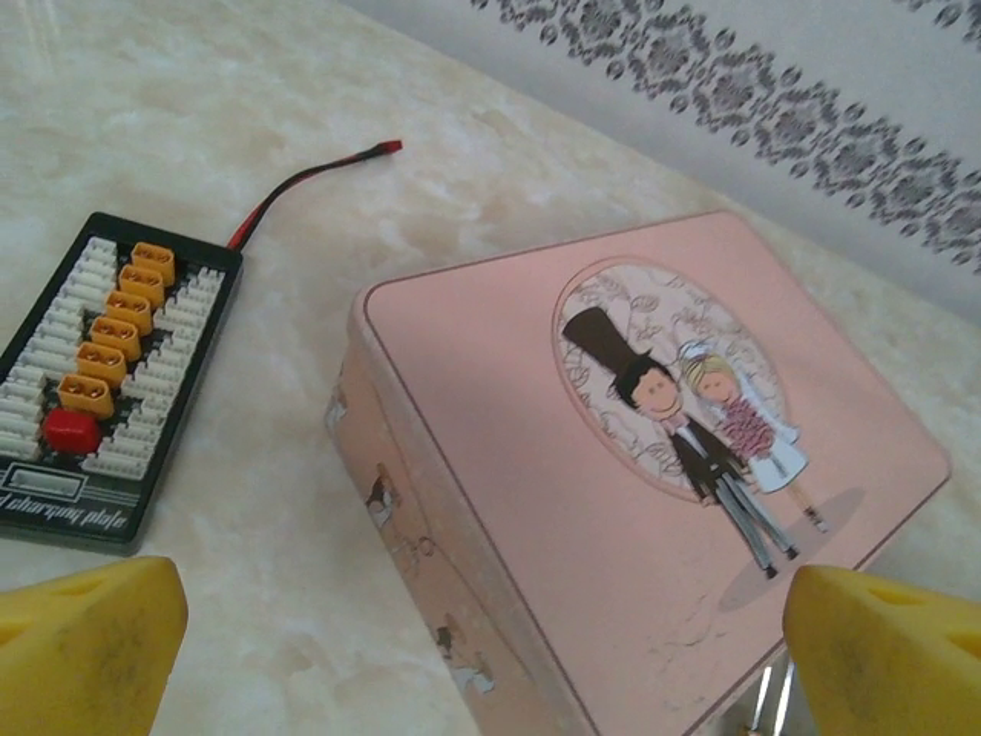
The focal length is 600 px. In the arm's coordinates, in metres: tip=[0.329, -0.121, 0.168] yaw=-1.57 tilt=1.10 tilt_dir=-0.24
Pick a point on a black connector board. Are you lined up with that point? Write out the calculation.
Black connector board: pixel (100, 376)
Going straight down, the gripper lands at: (311, 689)
Error right in the image ~ -0.100 m
Error up in the image ~ 0.101 m
Image right, in the arm's axes = (cos(yaw), sin(yaw)) = (cos(-1.57), sin(-1.57)) = (0.001, -1.000)
Image up, in the arm's axes = (-sin(yaw), cos(yaw)) = (1.000, 0.001)
Move = error right * image right + error up * image up = -0.100 * (0.001, -1.000) + 0.101 * (1.000, 0.001) = (0.101, 0.100) m
Target = tip + move = (0.329, -0.121) + (0.101, 0.100) = (0.430, -0.021) m
Distance to move = sqrt(0.101**2 + 0.100**2) = 0.142 m
Lined up (within 0.02 m)? 0.142 >= 0.02, so no
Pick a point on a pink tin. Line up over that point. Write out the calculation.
Pink tin: pixel (601, 437)
Going straight down, the gripper lands at: (311, 689)
Error right in the image ~ 0.077 m
Error up in the image ~ 0.078 m
Image right, in the arm's axes = (cos(yaw), sin(yaw)) = (cos(-1.57), sin(-1.57)) = (0.001, -1.000)
Image up, in the arm's axes = (-sin(yaw), cos(yaw)) = (1.000, 0.001)
Move = error right * image right + error up * image up = 0.077 * (0.001, -1.000) + 0.078 * (1.000, 0.001) = (0.078, -0.077) m
Target = tip + move = (0.329, -0.121) + (0.078, -0.077) = (0.407, -0.198) m
Distance to move = sqrt(0.078**2 + (-0.077)**2) = 0.110 m
Already lined up (within 0.02 m)? 0.110 >= 0.02, so no
